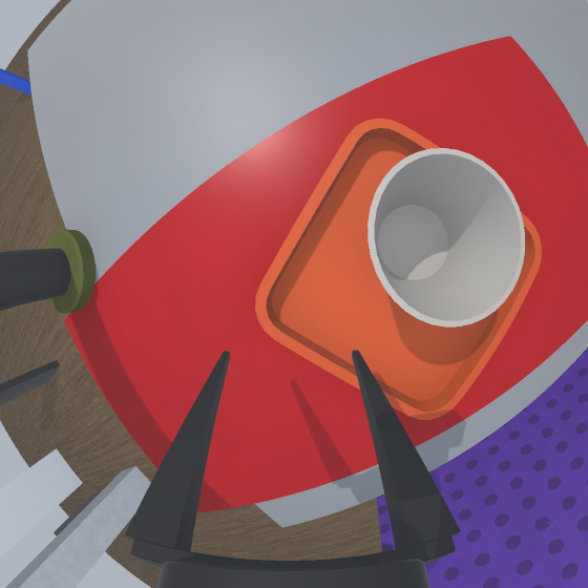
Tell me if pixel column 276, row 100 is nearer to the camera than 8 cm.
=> no
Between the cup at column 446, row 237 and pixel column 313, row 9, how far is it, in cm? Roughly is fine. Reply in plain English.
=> Roughly 25 cm in a straight line.
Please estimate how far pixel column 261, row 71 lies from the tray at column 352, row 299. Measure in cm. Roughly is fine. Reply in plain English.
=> About 21 cm, straight-line.
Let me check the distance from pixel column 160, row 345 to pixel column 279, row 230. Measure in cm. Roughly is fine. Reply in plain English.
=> It comes to 15 cm.
